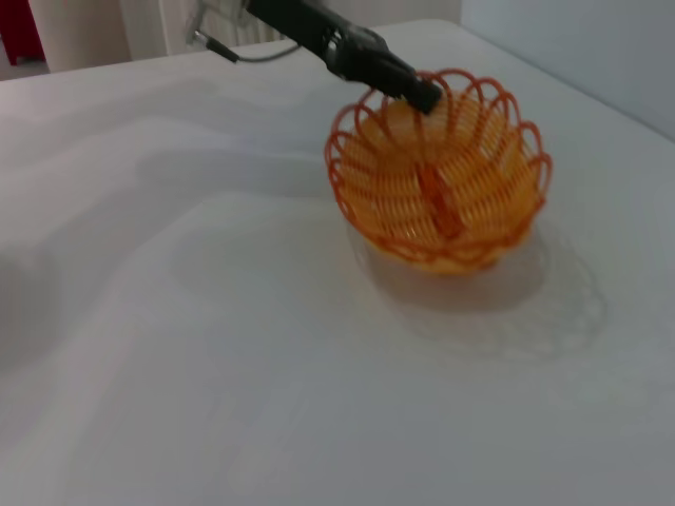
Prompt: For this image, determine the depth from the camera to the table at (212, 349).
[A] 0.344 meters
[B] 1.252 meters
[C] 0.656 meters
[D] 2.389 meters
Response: A

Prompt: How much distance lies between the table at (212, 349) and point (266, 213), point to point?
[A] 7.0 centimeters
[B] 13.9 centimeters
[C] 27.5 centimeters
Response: B

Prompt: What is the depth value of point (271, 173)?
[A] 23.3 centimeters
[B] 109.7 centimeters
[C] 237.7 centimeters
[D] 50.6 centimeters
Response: D

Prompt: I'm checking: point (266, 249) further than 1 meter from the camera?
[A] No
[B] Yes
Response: A

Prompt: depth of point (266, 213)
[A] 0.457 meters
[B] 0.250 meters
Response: A

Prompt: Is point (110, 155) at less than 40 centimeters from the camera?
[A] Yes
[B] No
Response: B

